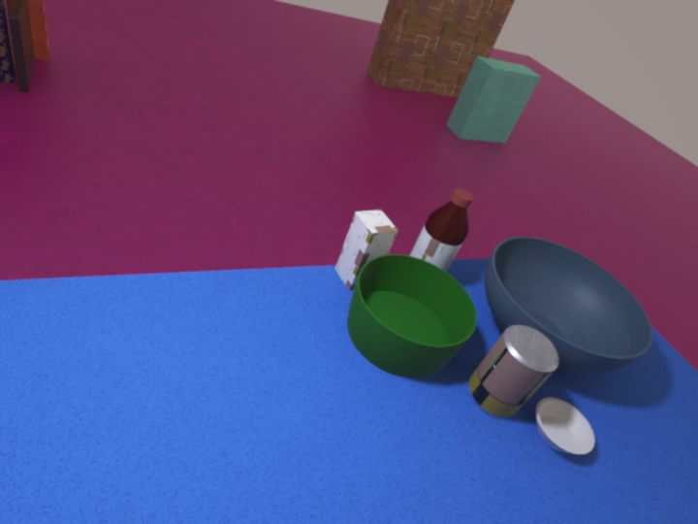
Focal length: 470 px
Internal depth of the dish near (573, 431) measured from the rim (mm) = 20
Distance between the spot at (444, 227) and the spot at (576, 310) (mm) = 307
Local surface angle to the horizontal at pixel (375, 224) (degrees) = 0
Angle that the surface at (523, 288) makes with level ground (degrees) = 38
